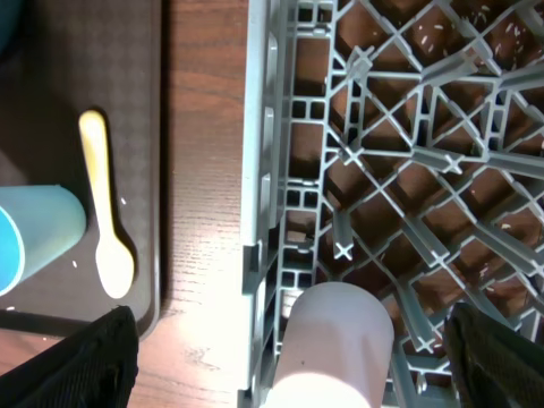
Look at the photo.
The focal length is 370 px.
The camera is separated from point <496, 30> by 9.8 in.
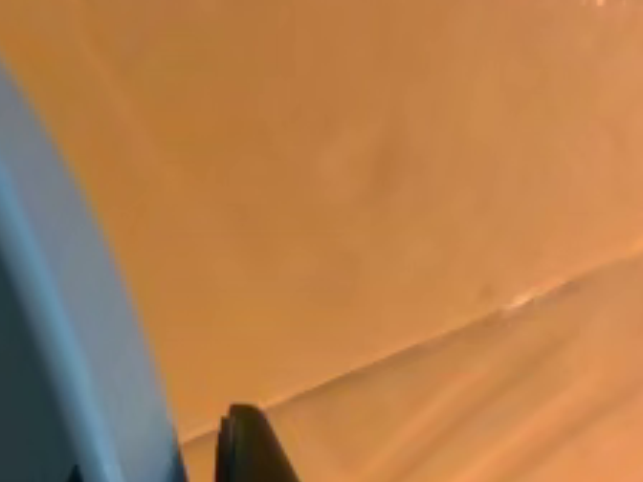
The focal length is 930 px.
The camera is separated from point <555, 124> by 15.3 in.
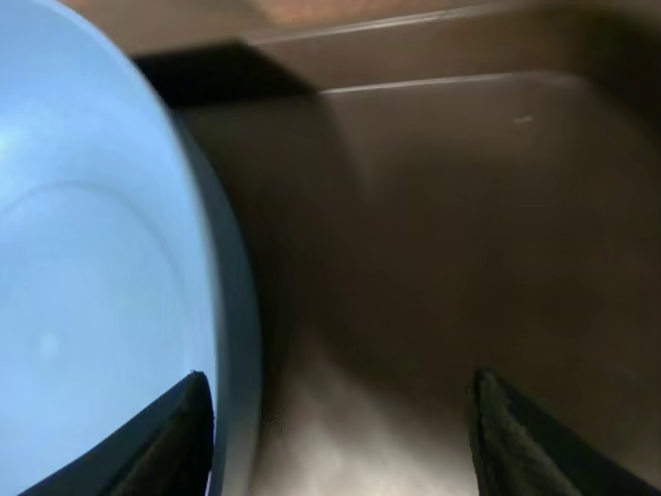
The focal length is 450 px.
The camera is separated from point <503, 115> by 4.7 in.
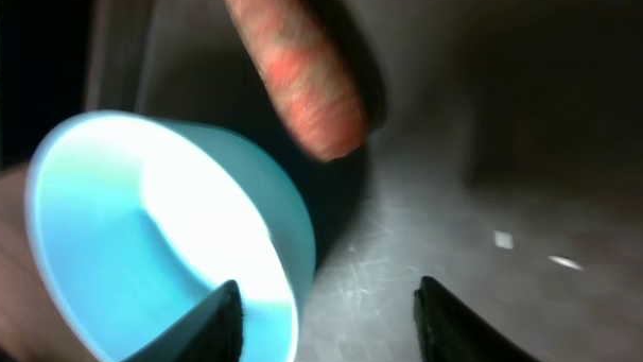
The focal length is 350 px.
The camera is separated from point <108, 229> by 6.6 in.
